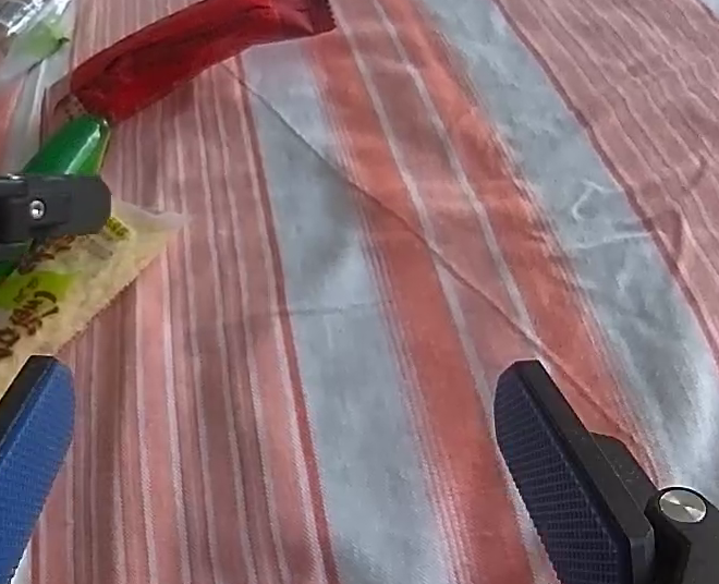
Question: Seen from the camera, which is farther off, the point at x=363, y=2 or the point at x=372, y=471?
Answer: The point at x=363, y=2

Question: Seen from the camera, which is farther off, the point at x=257, y=185 or the point at x=685, y=425?
Answer: The point at x=257, y=185

Question: Seen from the camera, which is farther off, the point at x=646, y=458 or the point at x=341, y=401?
Answer: The point at x=341, y=401

Question: distance camera the point at x=128, y=450
[cm]
Answer: 18 cm

Question: distance from the point at x=646, y=458 to the point at x=128, y=450 (cm)?
Answer: 14 cm

Question: For the log: distance between the point at x=372, y=471 and the point at x=257, y=185 (cm)?
Answer: 11 cm

